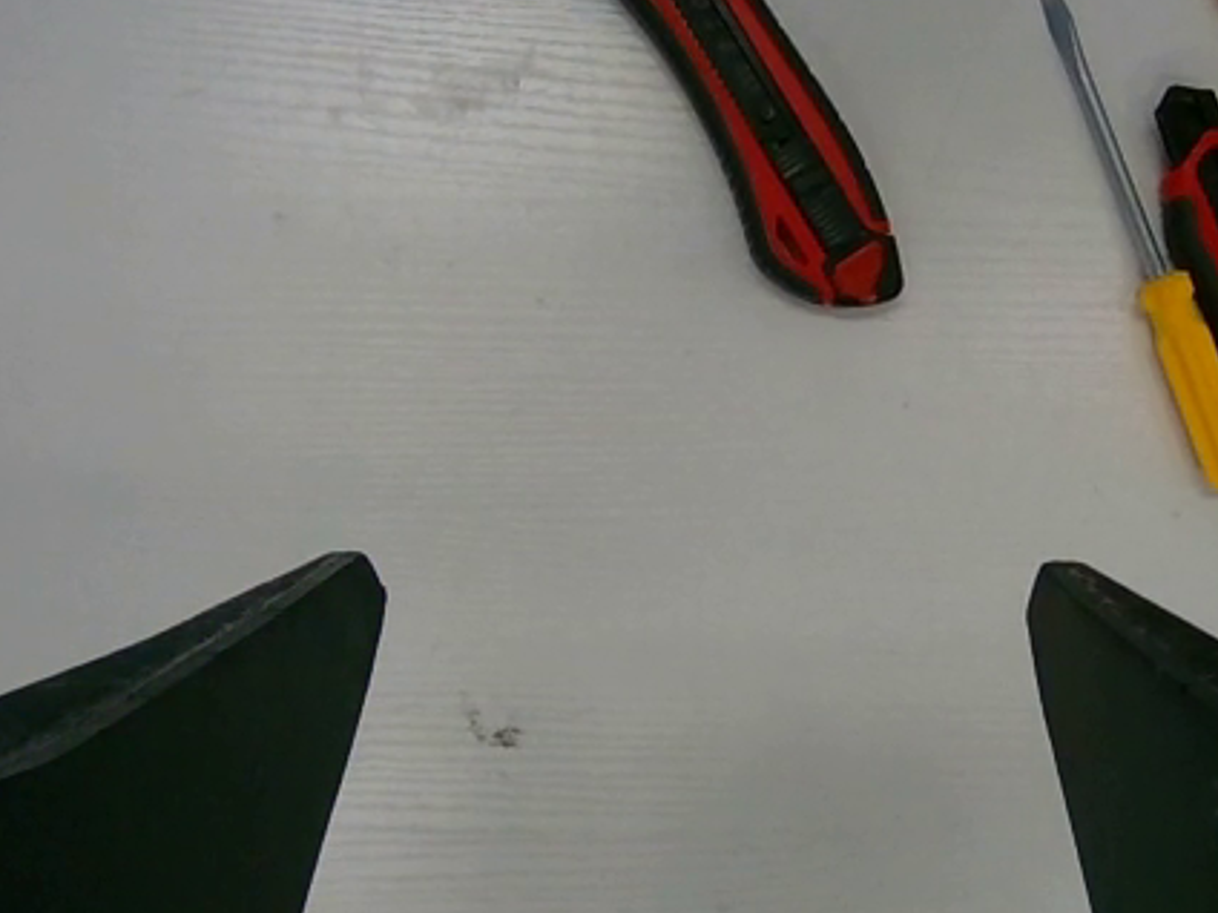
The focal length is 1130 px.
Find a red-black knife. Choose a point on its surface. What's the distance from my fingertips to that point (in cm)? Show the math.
Where the fingertips would meet: pixel (702, 582), depth ~ 14.9 cm
Red-black knife: pixel (733, 50), depth ~ 30.9 cm
Ahead = object depth - fingertip depth = 30.9 - 14.9 = 16.0 cm
Right of the fingertips ~ 0.3 cm
Down from the fingertips ~ -12.9 cm
Distance = sqrt(ahead**2 + right**2 + down**2) = sqrt(16.0**2 + 0.3**2 + (-12.9)**2) = 20.6 cm
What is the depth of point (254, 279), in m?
0.315
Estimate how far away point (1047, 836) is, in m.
0.357
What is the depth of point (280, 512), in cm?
32.2
